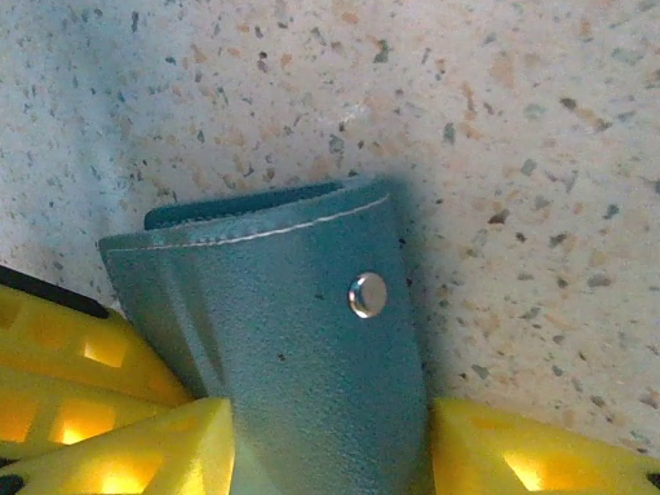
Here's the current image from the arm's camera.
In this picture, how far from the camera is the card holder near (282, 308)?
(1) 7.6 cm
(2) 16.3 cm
(1) 7.6 cm
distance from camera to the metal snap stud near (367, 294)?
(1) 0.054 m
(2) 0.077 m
(2) 0.077 m
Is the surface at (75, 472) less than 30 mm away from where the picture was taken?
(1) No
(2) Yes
(1) No
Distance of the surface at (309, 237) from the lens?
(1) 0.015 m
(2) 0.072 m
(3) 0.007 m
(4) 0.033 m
(2) 0.072 m
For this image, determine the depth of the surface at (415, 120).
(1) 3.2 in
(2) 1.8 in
(1) 3.2 in
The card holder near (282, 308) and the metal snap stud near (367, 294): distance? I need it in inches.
0.5 in.
